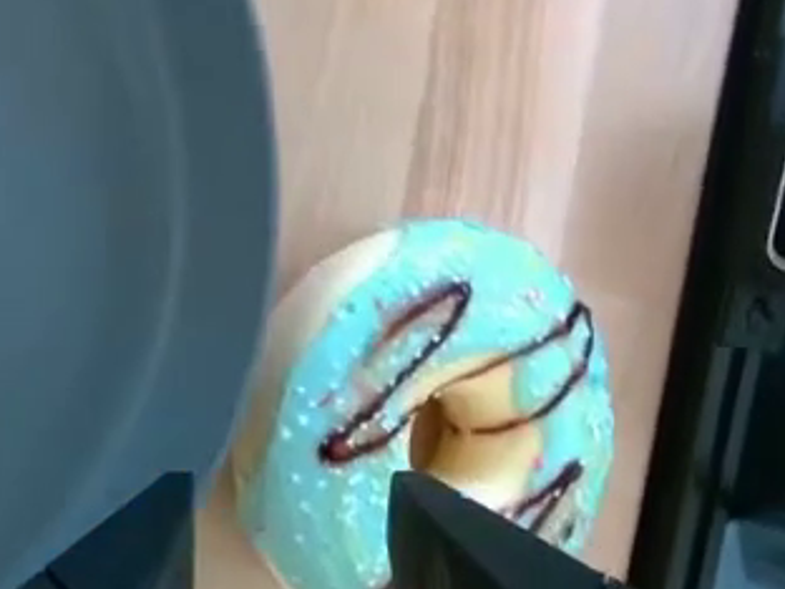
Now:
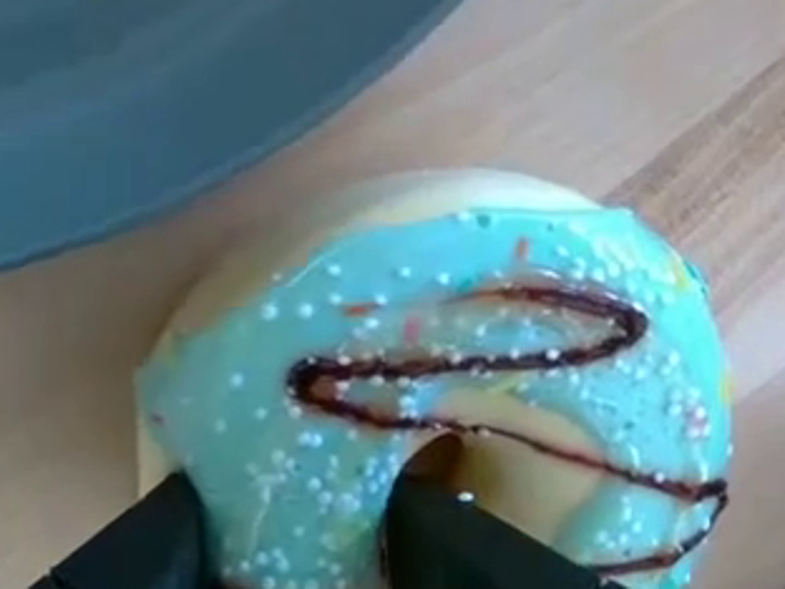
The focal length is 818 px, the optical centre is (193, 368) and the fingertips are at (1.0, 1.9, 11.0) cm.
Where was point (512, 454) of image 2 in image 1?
[459, 388]
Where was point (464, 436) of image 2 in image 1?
[429, 402]
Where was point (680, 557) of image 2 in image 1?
[588, 362]
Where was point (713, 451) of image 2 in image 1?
[557, 301]
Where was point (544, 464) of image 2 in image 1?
[479, 380]
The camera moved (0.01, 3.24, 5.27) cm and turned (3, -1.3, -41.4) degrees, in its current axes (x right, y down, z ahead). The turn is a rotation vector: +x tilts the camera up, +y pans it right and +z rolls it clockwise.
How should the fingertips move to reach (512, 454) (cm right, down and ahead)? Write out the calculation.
In image 1: (459, 388)
Lens distortion: small
With the camera's turn undone = (459, 388) rotated by (-3, 1.3, 41.4) degrees = (384, 608)
Disparity in y = 608 - 454 = 154 px
Pixels from centre = 608 - 368 = 240 px
Depth = (focal length · move down - pixels from centre · move ahead) / disparity = (818 · 3.24 - 240 · 5.27) / 154 = (2650.32 - 1264.8) / 154 = 1385.52 / 154 = 9.0 cm
Right of the camera = (x - centre x) · depth / focal length = (512 - 193) · 9.0 / 818 = 3.5 cm
Down from the camera = (y - centre y) · depth / focal length = (454 - 368) · 9.0 / 818 = 0.9 cm
From the fingertips = (right, down, depth) - fingertips = (3.5, 0.9, 9.0) - (1.0, 1.9, 11.0) = (2.5, -1.0, -2.0) cm
Between the fingers? maybe
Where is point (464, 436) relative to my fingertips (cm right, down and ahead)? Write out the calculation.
In image 1: (429, 402)
Lens distortion: small
With the camera's turn undone = (429, 402) rotated by (-3, 1.3, 41.4) degrees = (352, 598)
Disparity in y = 598 - 436 = 162 px
Pixels from centre = 598 - 368 = 230 px
Depth = (focal length · move down - pixels from centre · move ahead) / disparity = (818 · 3.24 - 230 · 5.27) / 162 = (2650.32 - 1212.1) / 162 = 1438.22 / 162 = 8.9 cm
Right of the camera = (x - centre x) · depth / focal length = (464 - 193) · 8.9 / 818 = 2.9 cm
Down from the camera = (y - centre y) · depth / focal length = (436 - 368) · 8.9 / 818 = 0.7 cm
From the fingertips = (right, down, depth) - fingertips = (2.9, 0.7, 8.9) - (1.0, 1.9, 11.0) = (1.9, -1.2, -2.1) cm
Between the fingers? maybe
